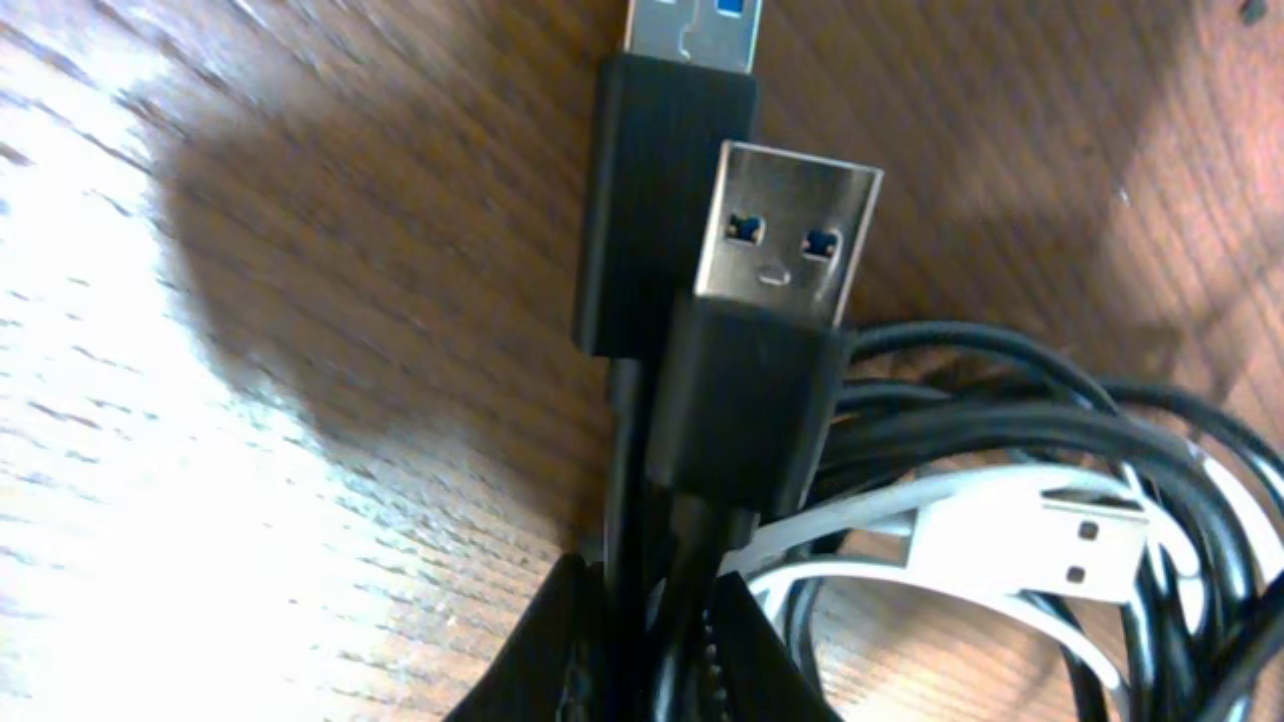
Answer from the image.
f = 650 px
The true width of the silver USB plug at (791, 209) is 1.3 cm.
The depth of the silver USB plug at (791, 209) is 5.5 cm.
